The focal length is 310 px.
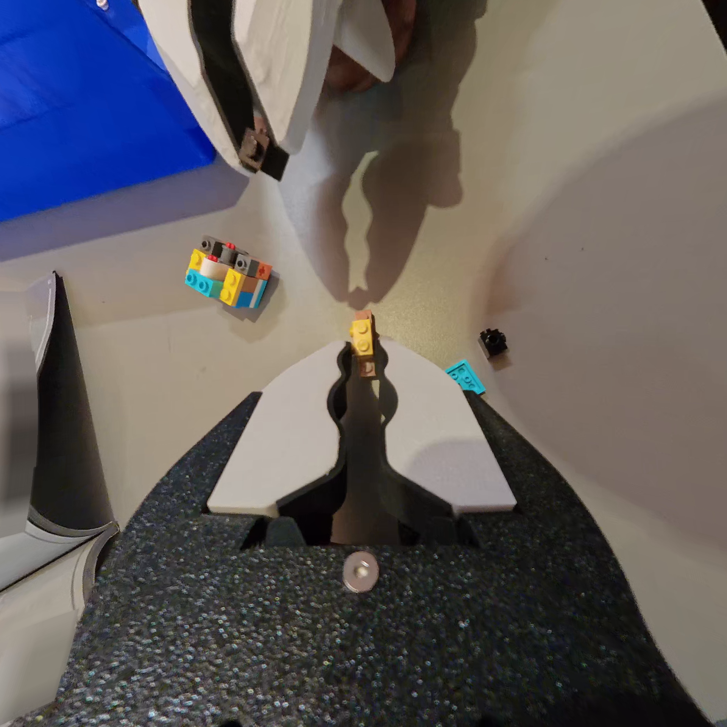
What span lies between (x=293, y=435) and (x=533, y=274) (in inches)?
4.96

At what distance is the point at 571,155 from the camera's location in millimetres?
142

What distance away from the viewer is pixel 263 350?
16.1 centimetres

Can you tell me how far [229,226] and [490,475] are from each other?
0.609 ft

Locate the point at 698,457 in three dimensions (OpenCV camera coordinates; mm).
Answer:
(125, 35, 114)

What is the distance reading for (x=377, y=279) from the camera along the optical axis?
0.504 ft

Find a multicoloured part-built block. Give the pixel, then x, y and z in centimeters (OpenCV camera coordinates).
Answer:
(228, 275), at (-6.4, -4.2, 14.4)

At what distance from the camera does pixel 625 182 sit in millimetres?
135

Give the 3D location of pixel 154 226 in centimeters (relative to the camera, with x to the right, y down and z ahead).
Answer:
(-13.1, -8.6, 19.1)

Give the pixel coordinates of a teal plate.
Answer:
(466, 375)

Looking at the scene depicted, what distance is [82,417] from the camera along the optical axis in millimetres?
178

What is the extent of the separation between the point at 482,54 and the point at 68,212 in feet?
0.904

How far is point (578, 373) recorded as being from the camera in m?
0.127

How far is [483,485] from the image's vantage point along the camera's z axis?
6.7 cm

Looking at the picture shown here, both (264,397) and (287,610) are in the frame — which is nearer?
(287,610)

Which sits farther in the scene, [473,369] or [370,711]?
[473,369]

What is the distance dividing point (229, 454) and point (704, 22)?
26.5 centimetres

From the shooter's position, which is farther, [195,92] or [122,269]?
[122,269]

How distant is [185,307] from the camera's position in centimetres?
17.6
